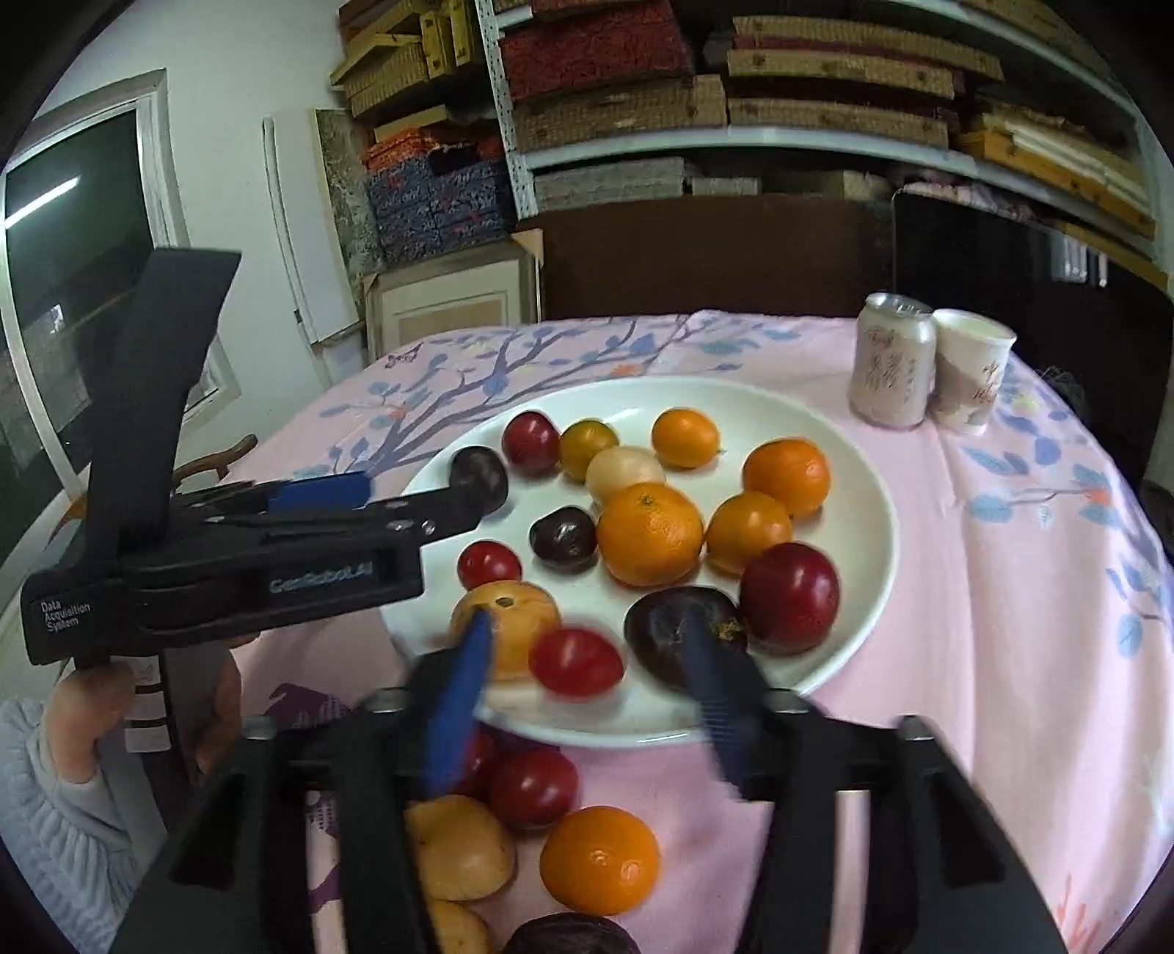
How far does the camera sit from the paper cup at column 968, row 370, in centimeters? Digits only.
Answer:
23.1
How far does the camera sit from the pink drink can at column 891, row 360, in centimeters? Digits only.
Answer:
25.4
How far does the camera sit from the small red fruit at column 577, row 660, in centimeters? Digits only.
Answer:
14.9
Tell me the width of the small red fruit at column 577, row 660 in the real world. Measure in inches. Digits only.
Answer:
1.2
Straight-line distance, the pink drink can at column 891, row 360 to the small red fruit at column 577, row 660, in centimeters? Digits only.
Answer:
28.4
